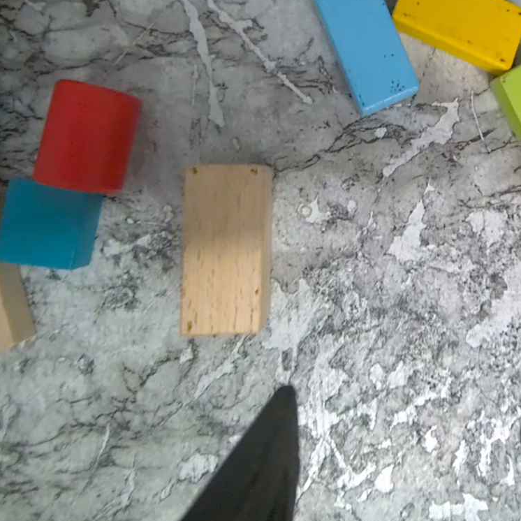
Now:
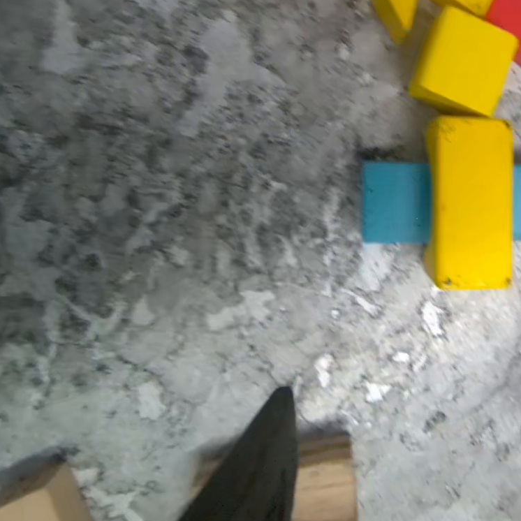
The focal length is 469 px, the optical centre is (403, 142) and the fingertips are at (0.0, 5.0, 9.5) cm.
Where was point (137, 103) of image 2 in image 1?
[444, 304]
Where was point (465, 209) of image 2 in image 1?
out of view
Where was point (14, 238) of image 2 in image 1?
[316, 377]
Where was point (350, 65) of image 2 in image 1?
out of view
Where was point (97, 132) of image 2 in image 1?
[408, 316]
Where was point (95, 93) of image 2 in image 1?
[417, 285]
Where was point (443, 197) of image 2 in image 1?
out of view
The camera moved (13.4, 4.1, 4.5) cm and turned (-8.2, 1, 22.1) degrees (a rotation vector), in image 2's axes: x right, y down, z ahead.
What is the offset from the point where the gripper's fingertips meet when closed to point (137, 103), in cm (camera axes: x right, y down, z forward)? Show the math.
Same point in image 1: (444, 304)
Lens distortion: small
Corrected for the turn = (444, 304) rotated by (8.2, -1, -22.1) degrees = (478, 209)
Disparity in x = 478 - 137 = 341 px
Pixels from centre = 478 - 403 = 75 px
Depth = (focal length * move right - pixels from centre * move ahead) / disparity = (469 * 13.4 - 75 * 4.5) / 341 = (6284.6 - 337.5) / 341 = 5947.1 / 341 = 17.4 cm
Right of the camera = (x - centre x) * depth / focal length = (137 - 403) * 17.4 / 469 = -9.9 cm
Down from the camera = (y - centre y) * depth / focal length = (103 - 142) * 17.4 / 469 = -1.4 cm
Offset = (right, down, depth) - fingertips = (-9.9, -1.4, 17.4) - (0.0, 5.0, 9.5) = (-9.9, -6.4, 7.9) cm
Between the fingers? no
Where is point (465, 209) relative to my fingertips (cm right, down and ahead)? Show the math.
Same point in image 1: out of view, so can't triangulate
Depth by eye ~ 16.4 cm
Right of the camera ~ 2.1 cm
Down from the camera ~ 2.2 cm
Offset = (right, down, depth) - fingertips = (2.1, 2.2, 16.4) - (0.0, 5.0, 9.5) = (2.1, -2.8, 6.9) cm
Between the fingers? no
